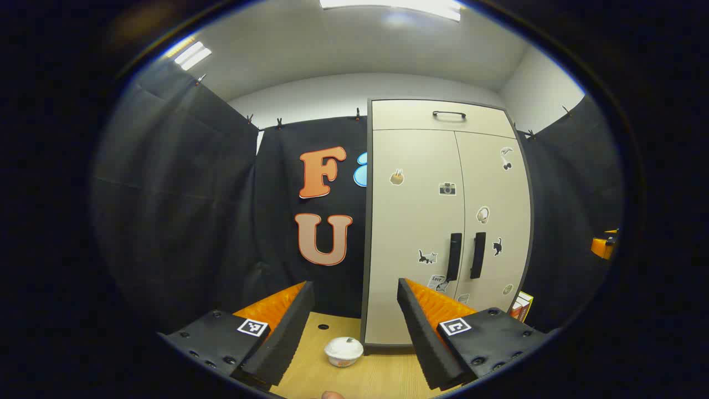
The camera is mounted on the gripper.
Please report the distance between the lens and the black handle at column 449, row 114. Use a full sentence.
The picture puts the black handle at column 449, row 114 at a depth of 45.9 centimeters.
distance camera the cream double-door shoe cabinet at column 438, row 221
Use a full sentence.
The cream double-door shoe cabinet at column 438, row 221 sits 42.8 centimeters from the camera.
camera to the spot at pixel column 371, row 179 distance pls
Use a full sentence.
As far as I can tell, the spot at pixel column 371, row 179 is 48.8 centimeters from the camera.
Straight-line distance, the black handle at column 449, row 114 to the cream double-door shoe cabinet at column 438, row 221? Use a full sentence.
Going straight from the black handle at column 449, row 114 to the cream double-door shoe cabinet at column 438, row 221 covers 40.5 centimeters.
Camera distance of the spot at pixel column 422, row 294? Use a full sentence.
The distance from the camera to the spot at pixel column 422, row 294 is 11.2 centimeters.
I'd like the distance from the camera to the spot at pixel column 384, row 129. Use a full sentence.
The depth of the spot at pixel column 384, row 129 is 50.3 centimeters.
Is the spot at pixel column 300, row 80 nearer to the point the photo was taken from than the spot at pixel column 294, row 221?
no
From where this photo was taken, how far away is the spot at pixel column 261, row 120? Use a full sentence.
The camera depth at the spot at pixel column 261, row 120 is 177.8 centimeters.
